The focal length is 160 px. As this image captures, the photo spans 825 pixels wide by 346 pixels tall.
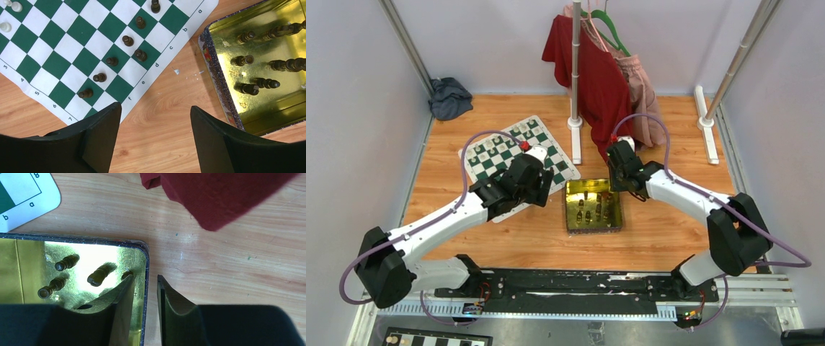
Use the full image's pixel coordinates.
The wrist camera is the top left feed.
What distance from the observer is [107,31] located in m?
0.261

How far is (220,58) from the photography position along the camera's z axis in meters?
0.256

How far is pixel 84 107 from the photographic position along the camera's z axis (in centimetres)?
27.4

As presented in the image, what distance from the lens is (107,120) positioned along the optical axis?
11.1 centimetres

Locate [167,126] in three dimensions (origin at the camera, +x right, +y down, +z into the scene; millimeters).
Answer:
(21, 68, 273)

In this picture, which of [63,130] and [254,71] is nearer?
[63,130]

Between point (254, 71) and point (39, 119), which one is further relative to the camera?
point (39, 119)

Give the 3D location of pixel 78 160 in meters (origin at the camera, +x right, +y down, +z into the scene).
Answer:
(-0.036, 0.033, 0.071)

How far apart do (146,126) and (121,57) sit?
12.7 cm

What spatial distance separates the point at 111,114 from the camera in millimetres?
118

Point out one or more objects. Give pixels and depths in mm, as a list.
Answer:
- board (72, 47): 265 mm
- tin (216, 76): 232 mm

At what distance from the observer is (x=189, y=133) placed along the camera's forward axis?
0.273 m

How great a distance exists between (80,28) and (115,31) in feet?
0.196

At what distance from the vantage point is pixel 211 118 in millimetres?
103

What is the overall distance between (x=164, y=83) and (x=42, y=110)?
226 mm

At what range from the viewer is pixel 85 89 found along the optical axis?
263 millimetres

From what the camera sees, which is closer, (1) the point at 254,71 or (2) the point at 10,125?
(1) the point at 254,71

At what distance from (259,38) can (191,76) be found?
0.126 meters
